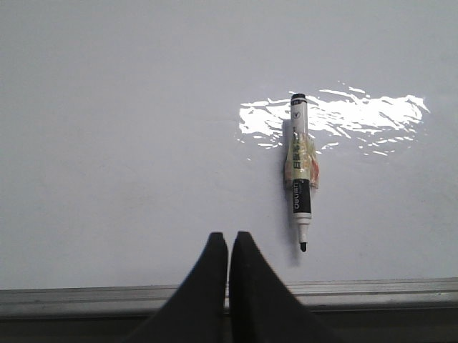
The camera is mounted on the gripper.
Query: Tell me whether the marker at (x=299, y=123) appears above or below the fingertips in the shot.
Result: The marker at (x=299, y=123) appears above the fingertips in the shot.
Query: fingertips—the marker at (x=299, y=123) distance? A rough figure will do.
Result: About 211 mm from the marker.
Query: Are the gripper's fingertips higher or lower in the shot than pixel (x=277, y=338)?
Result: The gripper's fingertips are higher in the shot.
